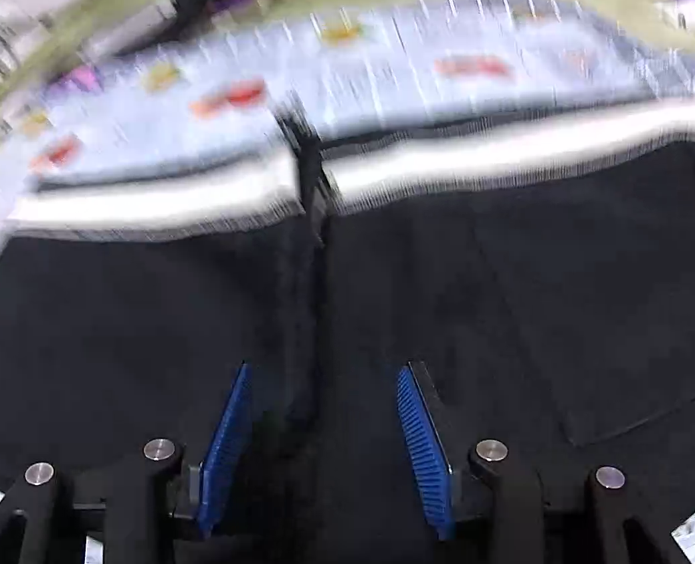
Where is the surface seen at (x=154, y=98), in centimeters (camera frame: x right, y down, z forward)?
(-23.0, -22.1, 42.2)

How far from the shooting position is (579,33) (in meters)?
0.369

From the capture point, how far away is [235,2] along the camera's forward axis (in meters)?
0.589

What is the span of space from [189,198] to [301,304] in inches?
4.55

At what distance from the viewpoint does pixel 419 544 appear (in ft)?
0.390

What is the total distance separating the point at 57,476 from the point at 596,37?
58.1cm

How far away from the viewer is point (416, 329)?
0.176m

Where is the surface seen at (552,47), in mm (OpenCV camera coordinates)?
(230, -254, 359)

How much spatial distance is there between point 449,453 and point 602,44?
19.30 inches

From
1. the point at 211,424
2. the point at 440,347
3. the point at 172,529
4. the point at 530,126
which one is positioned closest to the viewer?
the point at 172,529

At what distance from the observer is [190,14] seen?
1.822 ft

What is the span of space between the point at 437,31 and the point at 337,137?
252 mm

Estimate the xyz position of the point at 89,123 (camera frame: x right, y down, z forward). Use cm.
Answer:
(-32.8, -20.2, 42.5)

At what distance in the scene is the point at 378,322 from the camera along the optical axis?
181mm

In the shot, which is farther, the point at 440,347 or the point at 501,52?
the point at 501,52

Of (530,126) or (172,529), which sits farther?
(530,126)

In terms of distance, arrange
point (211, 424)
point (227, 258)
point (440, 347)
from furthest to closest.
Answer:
point (227, 258), point (440, 347), point (211, 424)

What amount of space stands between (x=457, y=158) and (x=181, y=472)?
9.08 inches

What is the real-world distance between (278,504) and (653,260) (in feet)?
0.682

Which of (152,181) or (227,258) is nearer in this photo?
(227,258)

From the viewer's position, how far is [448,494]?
0.233 ft

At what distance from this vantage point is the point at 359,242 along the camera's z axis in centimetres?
21.0

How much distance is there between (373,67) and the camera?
0.370 metres
